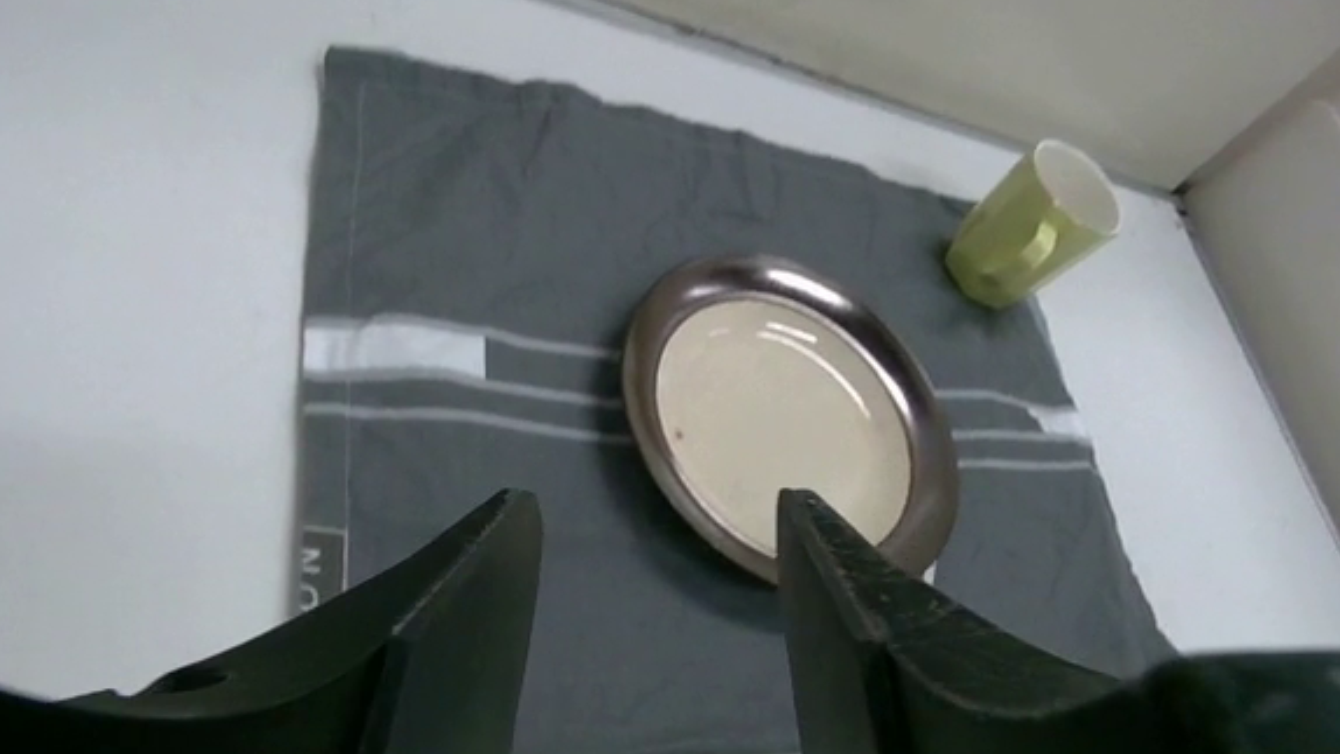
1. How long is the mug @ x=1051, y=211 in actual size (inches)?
I'd put the mug @ x=1051, y=211 at 5.0 inches.
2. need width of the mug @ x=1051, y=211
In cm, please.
Around 7.2 centimetres, I'd say.
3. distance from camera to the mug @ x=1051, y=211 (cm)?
Roughly 61.0 centimetres from the viewpoint.
